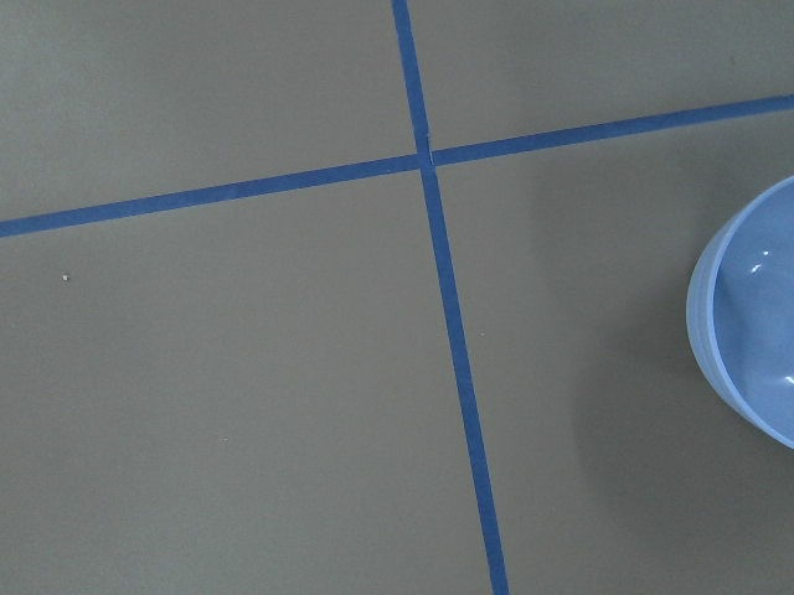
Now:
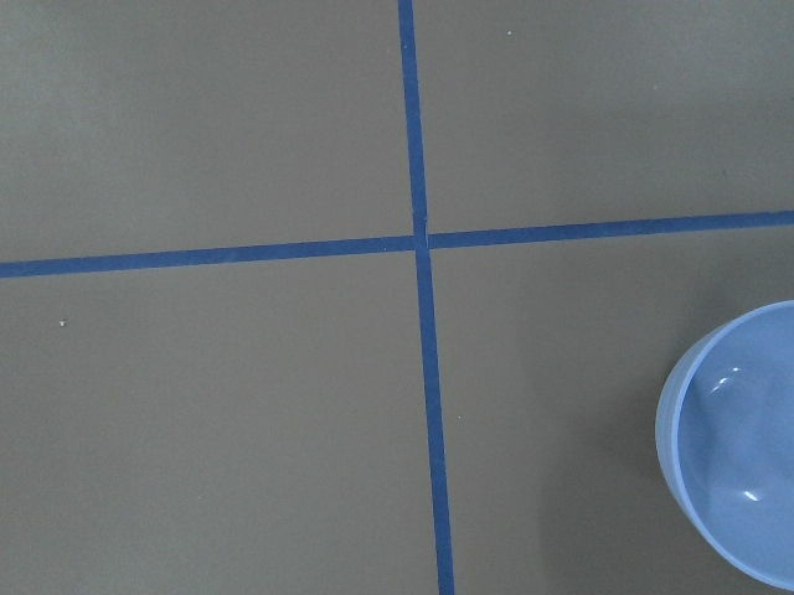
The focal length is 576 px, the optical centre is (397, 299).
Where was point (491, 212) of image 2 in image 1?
[495, 122]
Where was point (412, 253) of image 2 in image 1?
[417, 172]
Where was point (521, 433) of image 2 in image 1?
[547, 344]
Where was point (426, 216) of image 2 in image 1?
[428, 133]
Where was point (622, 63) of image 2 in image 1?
out of view
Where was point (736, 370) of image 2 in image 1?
[766, 253]
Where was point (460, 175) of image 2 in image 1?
[459, 87]
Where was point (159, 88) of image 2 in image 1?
[139, 28]
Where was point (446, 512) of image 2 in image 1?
[478, 432]
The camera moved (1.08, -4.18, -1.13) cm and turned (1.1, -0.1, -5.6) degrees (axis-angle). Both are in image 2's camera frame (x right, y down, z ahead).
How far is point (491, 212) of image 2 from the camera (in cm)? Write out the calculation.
Match in image 1: (495, 122)
Lens distortion: small
Without the rotation = (495, 122) rotated by (-1.1, 0.1, 5.6) degrees = (512, 144)
Parallax in y = 144 − 212 = -68 px
Pixels from centre = 144 − 299 = -155 px
Depth = (focal length × move down − pixels from centre × move ahead) / parallax = (576 × (-4.18) − (-155) × (-1.13)) / (-68) = (-2407.68 − 175.15) / (-68) = -2582.83 / (-68) = 38.0 cm
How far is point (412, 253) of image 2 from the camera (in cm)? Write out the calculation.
Match in image 1: (417, 172)
Lens distortion: small
Without the rotation = (417, 172) rotated by (-1.1, 0.1, 5.6) degrees = (430, 186)
Parallax in y = 186 − 253 = -67 px
Pixels from centre = 186 − 299 = -113 px
Depth = (focal length × move down − pixels from centre × move ahead) / parallax = (576 × (-4.18) − (-113) × (-1.13)) / (-67) = (-2407.68 − 127.69) / (-67) = -2535.37 / (-67) = 37.8 cm
